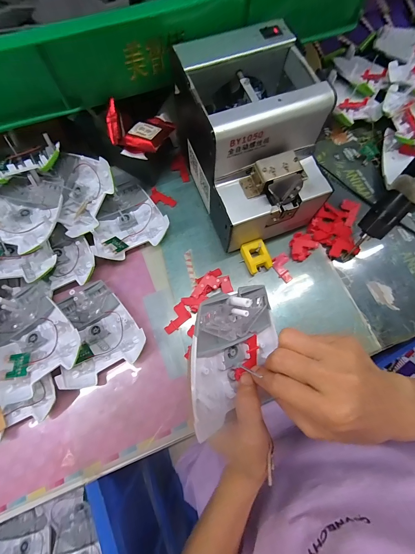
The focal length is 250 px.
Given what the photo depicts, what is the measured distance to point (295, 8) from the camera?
308mm

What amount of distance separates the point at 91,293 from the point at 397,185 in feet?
1.234

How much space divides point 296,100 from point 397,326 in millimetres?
286

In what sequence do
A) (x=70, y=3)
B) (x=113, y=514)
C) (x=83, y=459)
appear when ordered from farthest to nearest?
1. (x=113, y=514)
2. (x=70, y=3)
3. (x=83, y=459)

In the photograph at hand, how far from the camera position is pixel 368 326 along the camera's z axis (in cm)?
31.5

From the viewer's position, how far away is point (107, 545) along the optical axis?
0.305m

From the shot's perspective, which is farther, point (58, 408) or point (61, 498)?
point (61, 498)

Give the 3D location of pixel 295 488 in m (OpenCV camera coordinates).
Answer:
(0.092, 0.220, 0.264)

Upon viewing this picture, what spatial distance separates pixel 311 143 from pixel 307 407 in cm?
26.4

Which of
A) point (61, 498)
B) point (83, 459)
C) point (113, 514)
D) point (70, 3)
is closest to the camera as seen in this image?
point (83, 459)

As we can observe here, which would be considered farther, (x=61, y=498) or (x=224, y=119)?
(x=61, y=498)

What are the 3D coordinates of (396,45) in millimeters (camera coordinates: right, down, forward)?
(323, -394, 431)

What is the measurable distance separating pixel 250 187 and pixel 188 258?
0.399 feet

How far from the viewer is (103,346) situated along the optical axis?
0.298 metres

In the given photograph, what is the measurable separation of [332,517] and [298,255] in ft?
0.852

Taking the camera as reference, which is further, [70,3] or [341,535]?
[70,3]

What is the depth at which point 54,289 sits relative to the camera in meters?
0.314

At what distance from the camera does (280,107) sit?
9.04 inches

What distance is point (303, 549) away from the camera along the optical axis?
19.9 cm

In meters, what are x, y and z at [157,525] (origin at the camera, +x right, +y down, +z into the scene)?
(-0.095, 0.466, 0.474)

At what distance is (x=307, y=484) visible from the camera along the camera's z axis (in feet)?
0.855

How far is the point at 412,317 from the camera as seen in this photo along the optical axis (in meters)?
0.320

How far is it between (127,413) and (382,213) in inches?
14.63
